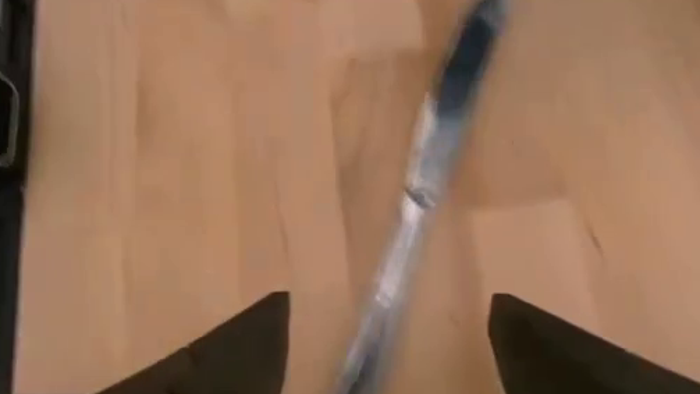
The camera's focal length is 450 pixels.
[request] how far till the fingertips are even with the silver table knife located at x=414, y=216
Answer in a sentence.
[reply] The forward offset of the silver table knife located at x=414, y=216 from the gripper's fingertips along the tool axis is 7.8 centimetres.
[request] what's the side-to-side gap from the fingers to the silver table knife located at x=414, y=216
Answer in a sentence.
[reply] The lateral move that lines the hand up with the silver table knife located at x=414, y=216 is 1.3 centimetres to the right.
